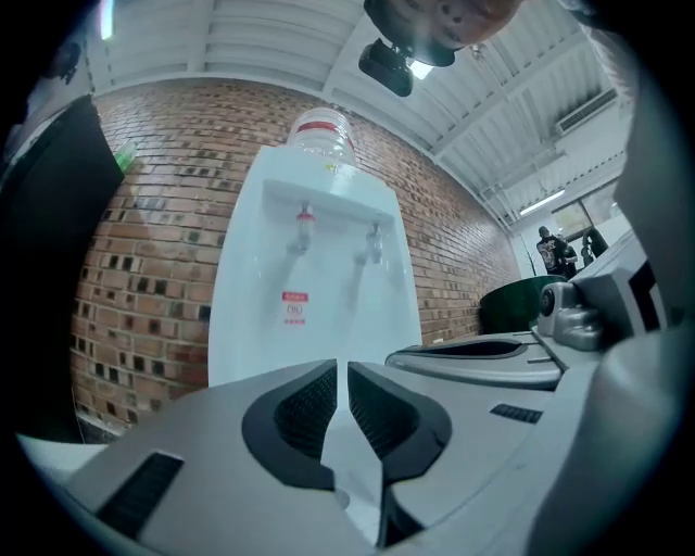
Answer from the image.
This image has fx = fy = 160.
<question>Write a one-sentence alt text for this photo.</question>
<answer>Fisheye view over a gripper's jaws of a white water dispenser in front of a brick wall.</answer>
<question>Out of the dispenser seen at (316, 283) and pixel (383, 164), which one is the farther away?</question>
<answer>pixel (383, 164)</answer>
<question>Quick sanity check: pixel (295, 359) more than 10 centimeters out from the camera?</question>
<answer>yes</answer>
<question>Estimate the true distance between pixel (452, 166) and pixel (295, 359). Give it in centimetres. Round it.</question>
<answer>324</answer>
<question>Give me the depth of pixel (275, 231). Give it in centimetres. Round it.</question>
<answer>22</answer>
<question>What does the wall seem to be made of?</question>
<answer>Reddish-brown and tan bricks</answer>
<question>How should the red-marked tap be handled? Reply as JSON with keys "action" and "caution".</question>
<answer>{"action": "Hold a cup under the spout and work the tap gently.", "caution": "The water may be hot, so keep clear of the stream."}</answer>
